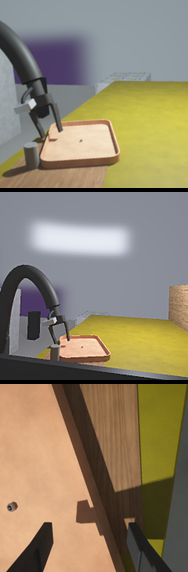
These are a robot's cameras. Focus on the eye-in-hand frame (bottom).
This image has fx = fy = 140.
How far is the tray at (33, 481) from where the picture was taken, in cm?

16.2 cm

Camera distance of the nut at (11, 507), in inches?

6.9 in

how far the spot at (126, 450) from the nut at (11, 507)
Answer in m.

0.154 m

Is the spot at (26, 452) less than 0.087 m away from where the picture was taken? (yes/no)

No

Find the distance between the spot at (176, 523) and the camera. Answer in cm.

85.1 cm

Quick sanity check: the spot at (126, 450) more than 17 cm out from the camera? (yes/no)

No

